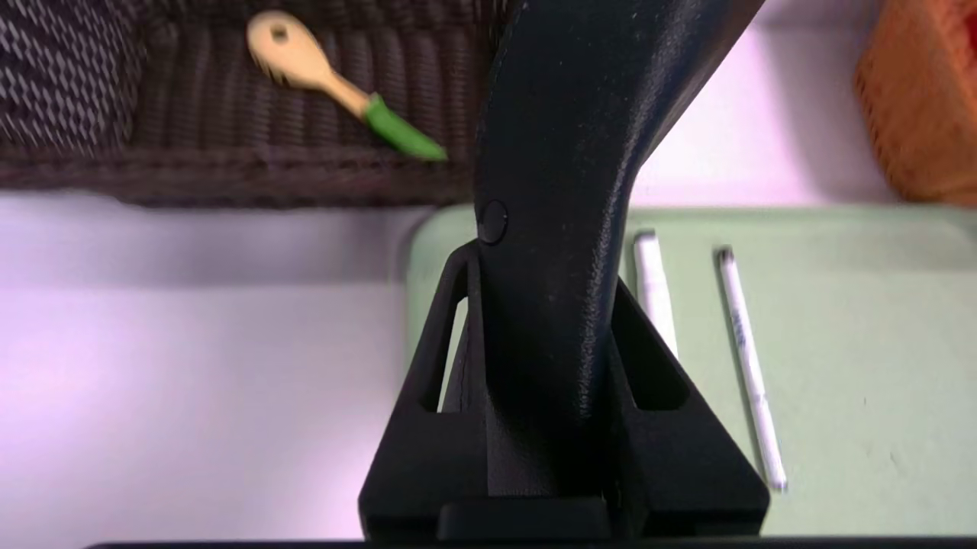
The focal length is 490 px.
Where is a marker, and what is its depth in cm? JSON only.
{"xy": [758, 393], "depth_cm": 27.9}
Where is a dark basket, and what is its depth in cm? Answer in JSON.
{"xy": [147, 119], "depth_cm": 31.0}
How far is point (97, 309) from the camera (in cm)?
27.8
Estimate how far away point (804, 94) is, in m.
0.374
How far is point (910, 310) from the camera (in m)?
0.312
